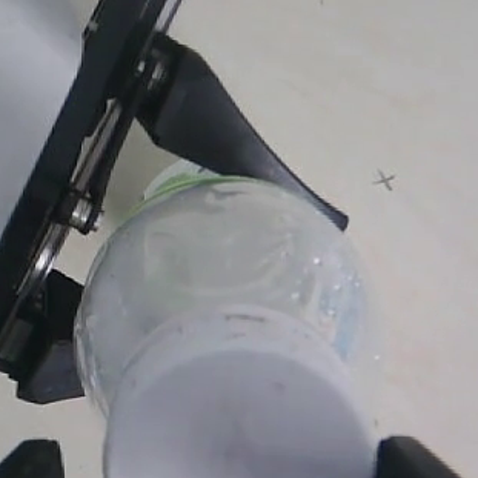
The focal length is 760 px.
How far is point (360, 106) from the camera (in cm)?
32.8
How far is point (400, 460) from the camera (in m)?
0.11
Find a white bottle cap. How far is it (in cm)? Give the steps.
Position in the image: (240, 463)
Opposite edges: (106, 449), (372, 449)
Span in pixels = 372 - 106 = 266 px
True span ≈ 3.8 cm
Depth = focal length * true span / span in pixels = 760 * 3.8 / 266 = 10.9 cm
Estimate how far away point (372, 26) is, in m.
0.33
